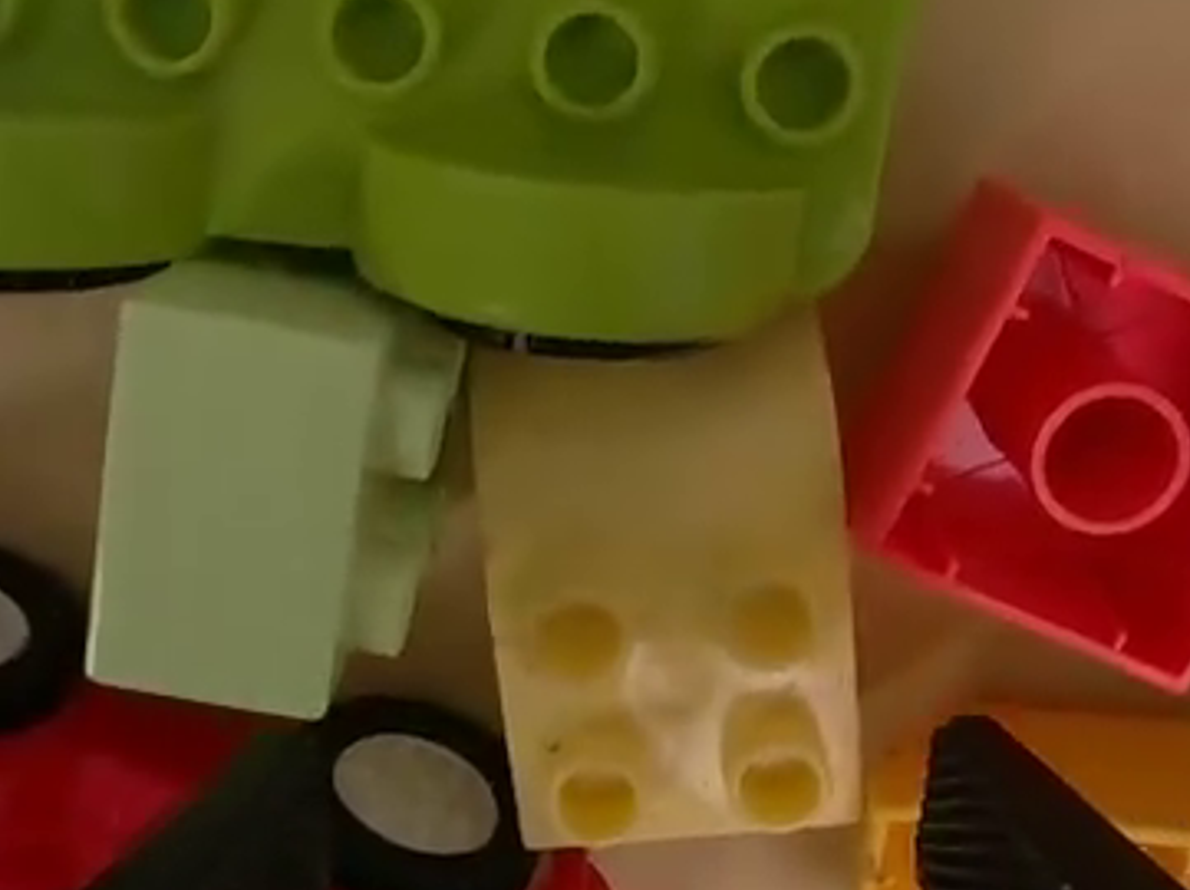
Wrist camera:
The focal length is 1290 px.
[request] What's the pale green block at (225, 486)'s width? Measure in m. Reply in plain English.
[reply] I'd put it at 0.028 meters.
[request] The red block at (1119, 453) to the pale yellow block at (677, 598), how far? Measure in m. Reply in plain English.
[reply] About 0.042 meters apart.
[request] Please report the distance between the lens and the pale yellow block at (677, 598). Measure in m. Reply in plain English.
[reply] The depth is 0.118 meters.
